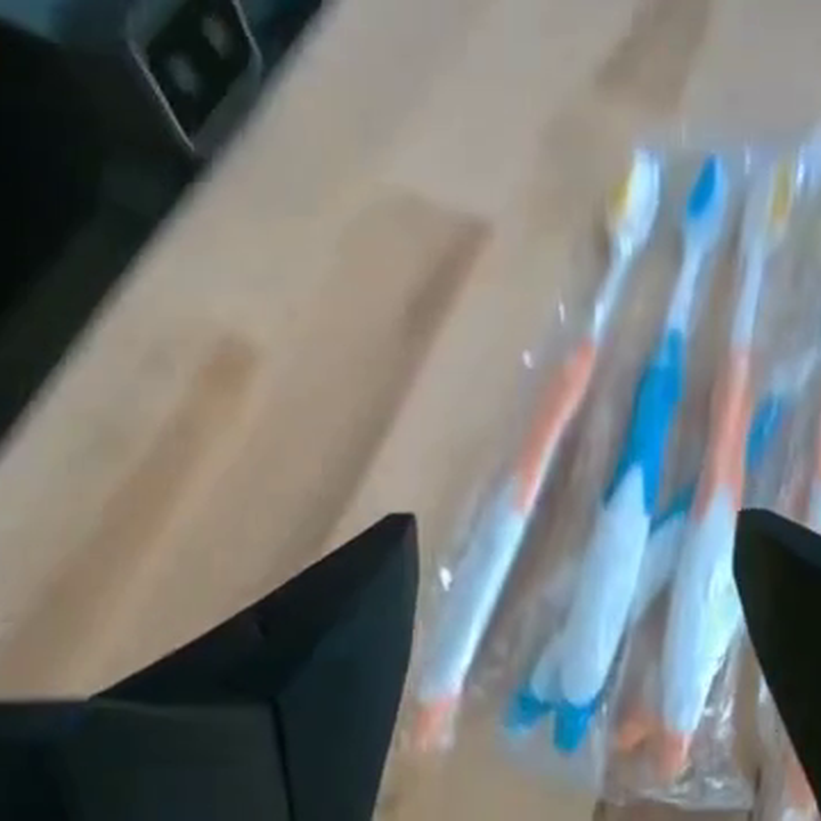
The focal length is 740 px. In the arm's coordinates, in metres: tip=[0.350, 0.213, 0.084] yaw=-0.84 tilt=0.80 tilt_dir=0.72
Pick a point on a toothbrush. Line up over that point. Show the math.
Toothbrush: at (491, 550)
Where the gripper would land: (556, 621)
Error right in the image ≈ -0.016 m
Error up in the image ≈ 0.017 m
Image right, in the arm's axes = (cos(yaw), sin(yaw)) = (cos(-0.84), sin(-0.84)) = (0.667, -0.745)
Image up, in the arm's axes = (-sin(yaw), cos(yaw)) = (0.745, 0.667)
Move = error right × image right + error up × image up = -0.016 × (0.667, -0.745) + 0.017 × (0.745, 0.667) = (0.002, 0.023) m
Goal = tip + move = (0.350, 0.213) + (0.002, 0.023) = (0.352, 0.236) m
Length of the move = √(0.002² + 0.023²) = 0.023 m
Already lined up (within 0.02 m)? 0.023 ≥ 0.02, so no
